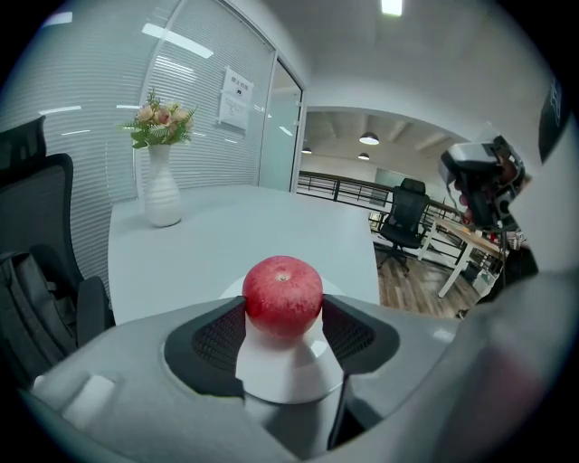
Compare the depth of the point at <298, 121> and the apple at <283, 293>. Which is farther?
The point at <298, 121>.
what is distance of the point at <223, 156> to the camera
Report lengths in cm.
Roughly 95.7 centimetres.
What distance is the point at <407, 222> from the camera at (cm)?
Roughly 154.3 centimetres.
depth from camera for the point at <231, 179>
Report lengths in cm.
Roughly 110.0 centimetres.
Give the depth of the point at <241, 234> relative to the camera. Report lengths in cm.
Roughly 30.0 centimetres.
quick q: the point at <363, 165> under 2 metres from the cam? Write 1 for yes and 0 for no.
0
